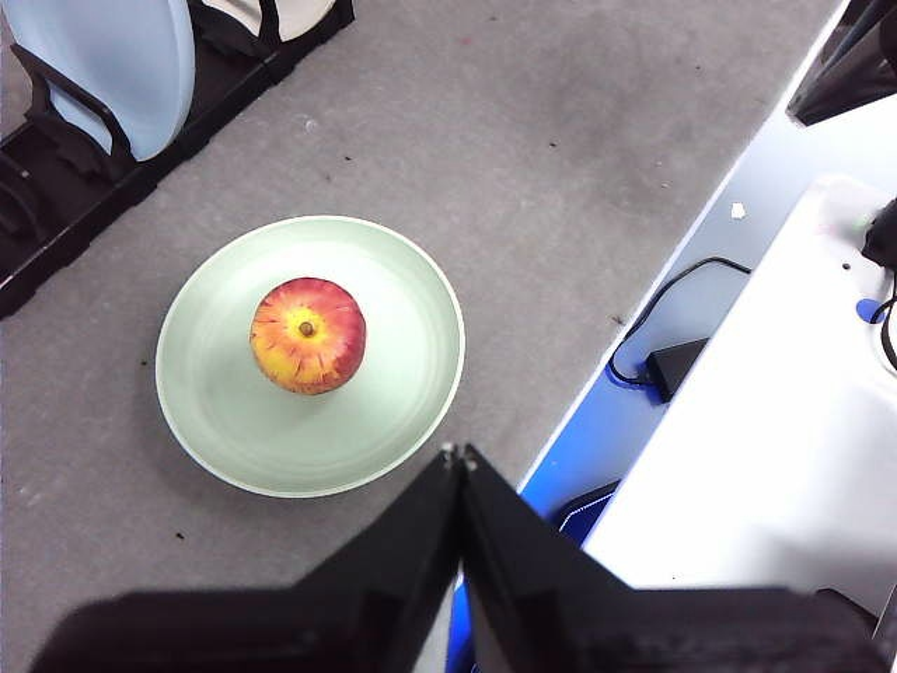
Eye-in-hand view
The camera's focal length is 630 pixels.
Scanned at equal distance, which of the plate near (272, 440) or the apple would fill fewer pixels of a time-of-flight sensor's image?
the apple
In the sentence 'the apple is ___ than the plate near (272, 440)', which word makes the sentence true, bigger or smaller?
smaller
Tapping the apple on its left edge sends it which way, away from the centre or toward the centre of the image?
toward the centre
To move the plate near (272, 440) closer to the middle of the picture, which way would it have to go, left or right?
right
